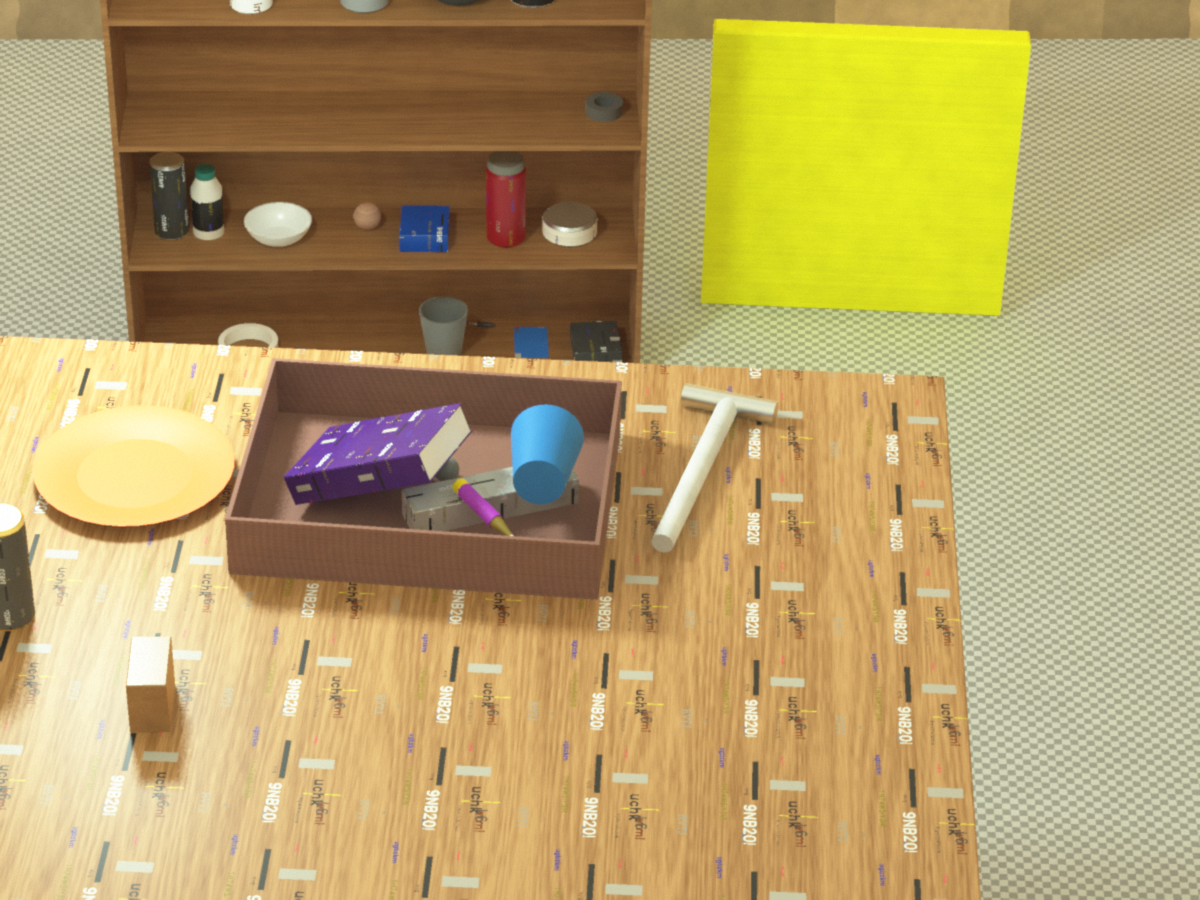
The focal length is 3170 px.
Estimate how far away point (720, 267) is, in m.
5.159
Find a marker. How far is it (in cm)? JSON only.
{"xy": [480, 506], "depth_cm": 344.0}
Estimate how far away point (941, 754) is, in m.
3.208
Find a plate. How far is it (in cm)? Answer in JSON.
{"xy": [133, 465], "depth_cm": 356.2}
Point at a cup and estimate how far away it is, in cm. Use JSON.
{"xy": [544, 452], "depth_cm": 341.3}
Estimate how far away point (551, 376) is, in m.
3.594
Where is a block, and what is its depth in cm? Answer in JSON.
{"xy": [150, 684], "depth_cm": 317.4}
